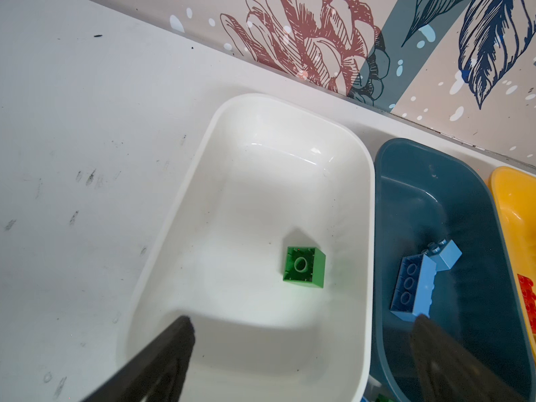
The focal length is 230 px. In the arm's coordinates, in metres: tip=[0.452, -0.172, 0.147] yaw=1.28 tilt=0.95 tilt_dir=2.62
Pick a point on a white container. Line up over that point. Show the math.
White container: at (259, 139)
Going straight down, the gripper lands at: (253, 319)
Error right in the image ~ -0.011 m (measured parallel to the ground, though from here the point appears right of the landing spot)
Error up in the image ~ 0.177 m
Image right, in the arm's axes = (cos(yaw), sin(yaw)) = (cos(1.28), sin(1.28)) = (0.287, 0.958)
Image up, in the arm's axes = (-sin(yaw), cos(yaw)) = (-0.958, 0.287)
Move = error right * image right + error up * image up = -0.011 * (0.287, 0.958) + 0.177 * (-0.958, 0.287) = (-0.173, 0.040) m
Target = tip + move = (0.452, -0.172) + (-0.173, 0.040) = (0.279, -0.132) m
Distance to move = sqrt((-0.173)**2 + 0.040**2) = 0.178 m
Already lined up (within 0.02 m)? 0.178 >= 0.02, so no
